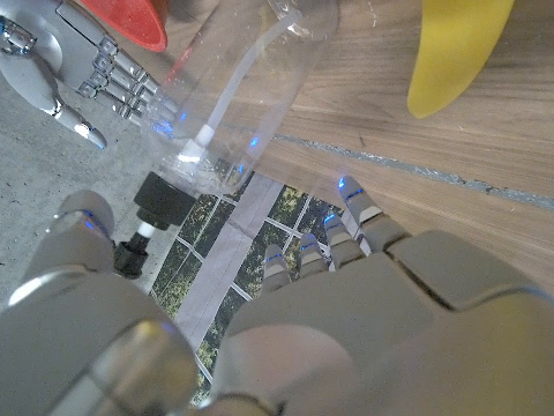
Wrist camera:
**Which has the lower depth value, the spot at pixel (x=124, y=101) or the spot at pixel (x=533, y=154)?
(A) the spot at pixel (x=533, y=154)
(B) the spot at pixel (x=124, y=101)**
(A)

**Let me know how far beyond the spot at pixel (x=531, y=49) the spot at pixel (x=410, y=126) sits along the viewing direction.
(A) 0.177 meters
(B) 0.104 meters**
(B)

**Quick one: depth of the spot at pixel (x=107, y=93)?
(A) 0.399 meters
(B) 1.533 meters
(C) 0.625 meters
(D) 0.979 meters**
(A)

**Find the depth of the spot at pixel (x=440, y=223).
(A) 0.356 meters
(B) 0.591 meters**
(A)

